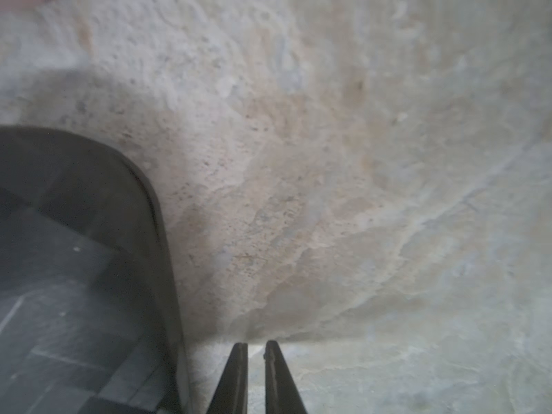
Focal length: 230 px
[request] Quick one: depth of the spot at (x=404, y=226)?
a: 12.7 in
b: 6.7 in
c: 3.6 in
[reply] c
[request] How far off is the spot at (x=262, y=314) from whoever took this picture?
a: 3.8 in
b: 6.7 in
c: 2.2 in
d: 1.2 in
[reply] a
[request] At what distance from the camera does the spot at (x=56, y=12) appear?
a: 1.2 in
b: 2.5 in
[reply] b
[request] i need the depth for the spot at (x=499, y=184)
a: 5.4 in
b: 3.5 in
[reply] b
